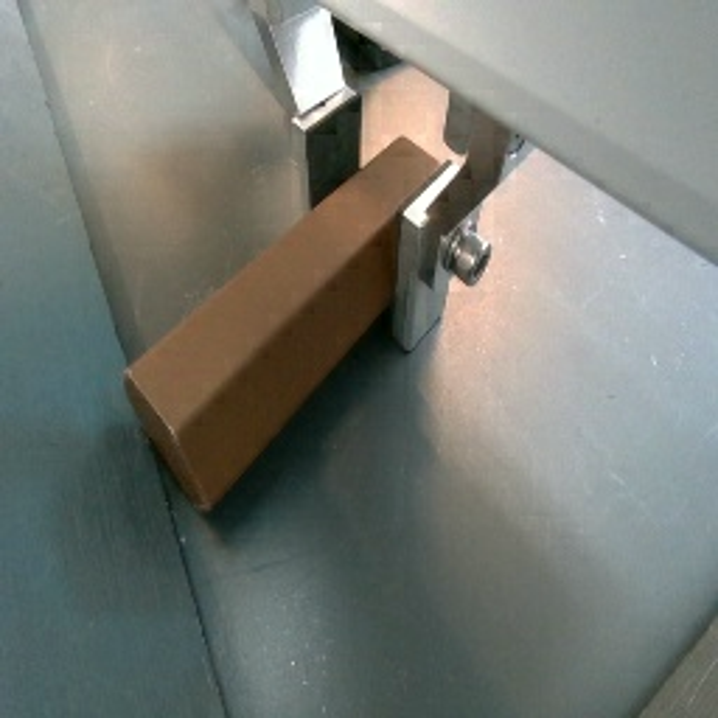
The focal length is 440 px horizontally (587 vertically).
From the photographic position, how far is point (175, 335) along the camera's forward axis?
10.7 cm

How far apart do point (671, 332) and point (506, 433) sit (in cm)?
6.9

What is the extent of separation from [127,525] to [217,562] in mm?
23

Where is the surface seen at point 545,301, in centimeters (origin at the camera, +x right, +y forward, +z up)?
(6.7, 14.9, 1.5)

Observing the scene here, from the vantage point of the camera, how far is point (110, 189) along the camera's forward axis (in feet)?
0.566

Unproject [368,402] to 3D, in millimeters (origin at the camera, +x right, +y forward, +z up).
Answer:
(5, 129, -10)

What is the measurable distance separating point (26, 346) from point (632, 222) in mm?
203

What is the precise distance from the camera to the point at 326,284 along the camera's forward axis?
11.7 centimetres

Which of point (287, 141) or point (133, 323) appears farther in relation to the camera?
point (287, 141)

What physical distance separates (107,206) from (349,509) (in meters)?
0.130

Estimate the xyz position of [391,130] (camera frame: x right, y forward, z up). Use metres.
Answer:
(0.018, 0.196, 0.077)

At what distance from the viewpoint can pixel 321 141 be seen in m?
0.140

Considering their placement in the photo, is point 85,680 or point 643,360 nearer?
point 85,680

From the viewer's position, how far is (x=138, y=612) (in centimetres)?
8.3

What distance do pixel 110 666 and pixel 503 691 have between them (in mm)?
79

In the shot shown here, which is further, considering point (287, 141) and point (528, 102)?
point (287, 141)

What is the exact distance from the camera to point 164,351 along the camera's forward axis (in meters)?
0.104

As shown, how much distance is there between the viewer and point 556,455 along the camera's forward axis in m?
0.122

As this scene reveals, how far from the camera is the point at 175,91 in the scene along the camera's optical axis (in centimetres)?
20.7

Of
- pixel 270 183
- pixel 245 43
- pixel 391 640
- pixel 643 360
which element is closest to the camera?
pixel 391 640

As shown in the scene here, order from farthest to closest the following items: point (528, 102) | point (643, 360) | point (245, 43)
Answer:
point (245, 43) → point (643, 360) → point (528, 102)

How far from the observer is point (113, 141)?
0.187 metres
